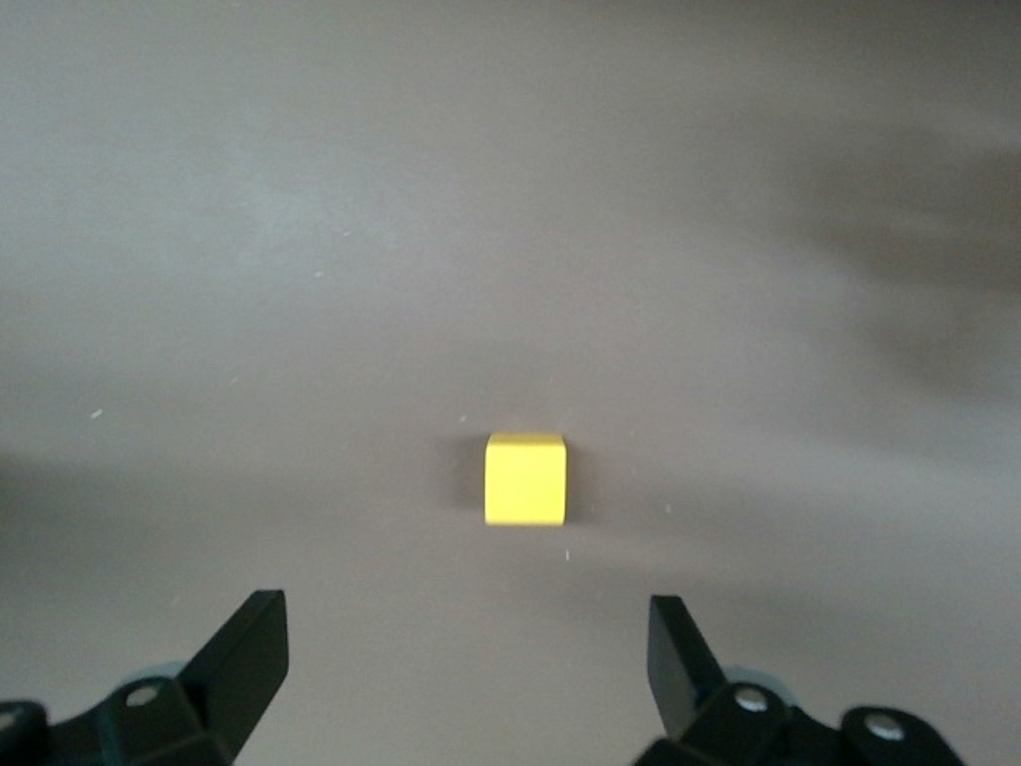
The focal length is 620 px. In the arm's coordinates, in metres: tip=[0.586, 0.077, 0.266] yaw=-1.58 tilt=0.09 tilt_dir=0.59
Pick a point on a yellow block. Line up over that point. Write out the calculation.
Yellow block: at (527, 477)
Where the gripper would land: (512, 465)
Error right in the picture ≈ 0.010 m
Error up in the picture ≈ -0.008 m
Picture right, in the arm's axes = (cos(yaw), sin(yaw)) = (cos(-1.58), sin(-1.58)) = (-0.009, -1.000)
Picture up, in the arm's axes = (-sin(yaw), cos(yaw)) = (1.000, -0.009)
Move = error right × picture right + error up × picture up = 0.010 × (-0.009, -1.000) + (-0.008) × (1.000, -0.009) = (-0.008, -0.010) m
Target = tip + move = (0.586, 0.077) + (-0.008, -0.010) = (0.578, 0.067) m
Distance to move = √((-0.008)² + (-0.010)²) = 0.013 m
Lined up before the move (within 0.02 m)? 0.013 < 0.02, so yes
